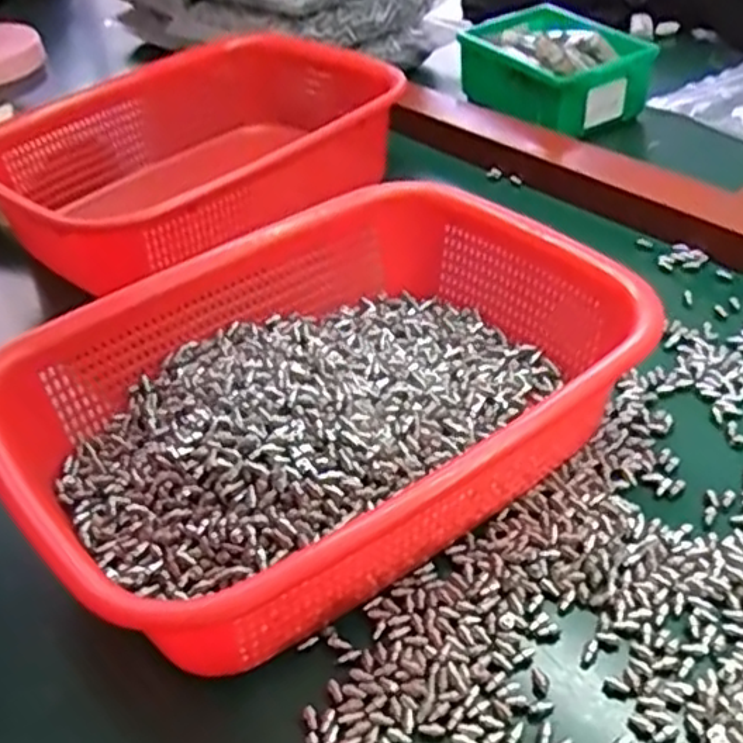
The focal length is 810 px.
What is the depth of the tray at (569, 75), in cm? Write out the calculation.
Endpoints: (458, 37), (646, 99)
Actual size ≈ 16.6 cm
Size in the image = √((646 − 458)² + (99 − 37)²) = 198 px
Distance from the camera = focal length × actual size ÷ size in the image = 810 × 16.6 ÷ 198 = 67.9 cm
